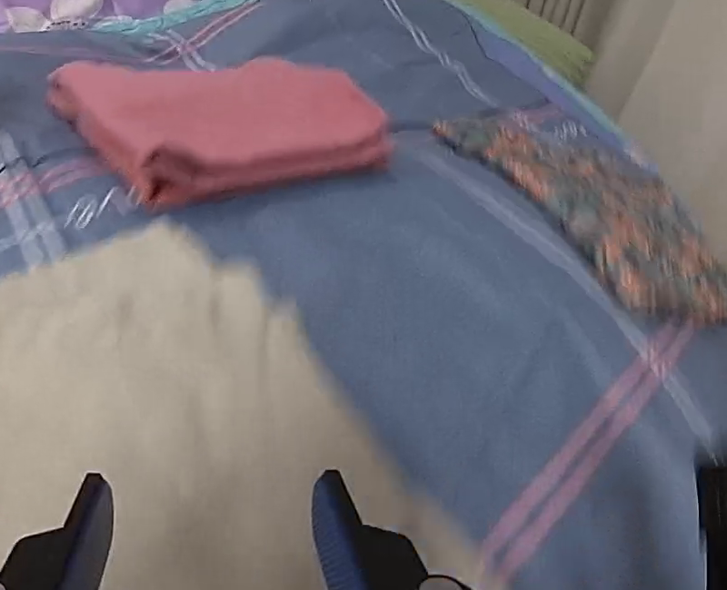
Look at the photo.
Which one's nearer, the surface at (43, 483) or the surface at (653, 401)? Tell me briefly.
Going with the surface at (43, 483).
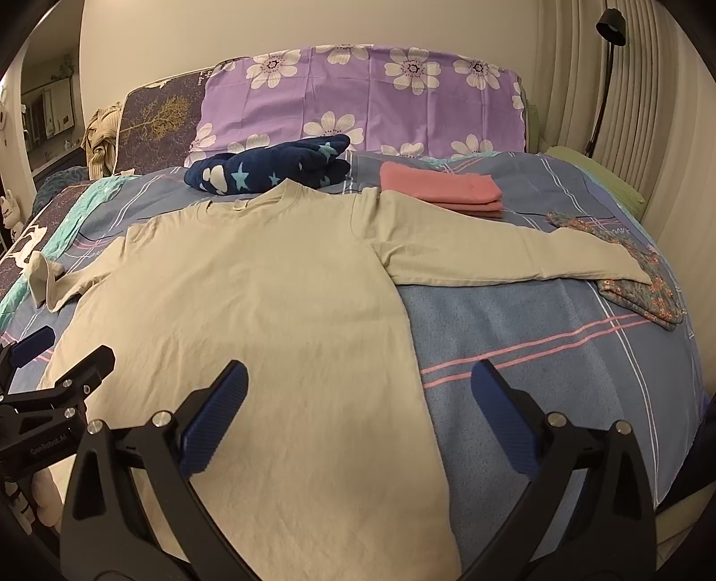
Which one's nearer, the surface at (522, 230) or the surface at (546, 371)? Tell me briefly.
Going with the surface at (546, 371).
